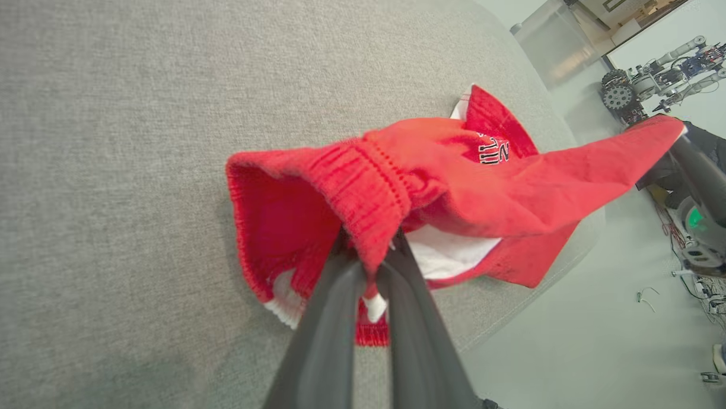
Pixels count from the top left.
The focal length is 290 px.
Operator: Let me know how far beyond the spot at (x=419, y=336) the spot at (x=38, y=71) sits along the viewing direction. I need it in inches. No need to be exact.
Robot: 2
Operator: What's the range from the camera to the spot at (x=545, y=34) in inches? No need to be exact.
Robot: 95
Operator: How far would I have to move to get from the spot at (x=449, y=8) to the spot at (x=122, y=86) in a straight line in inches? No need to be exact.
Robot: 17
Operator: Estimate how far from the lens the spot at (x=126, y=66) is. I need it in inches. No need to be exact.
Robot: 5
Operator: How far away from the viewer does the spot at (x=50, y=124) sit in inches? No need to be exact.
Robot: 4
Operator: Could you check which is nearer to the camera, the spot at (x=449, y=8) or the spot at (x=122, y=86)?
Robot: spot at (x=122, y=86)
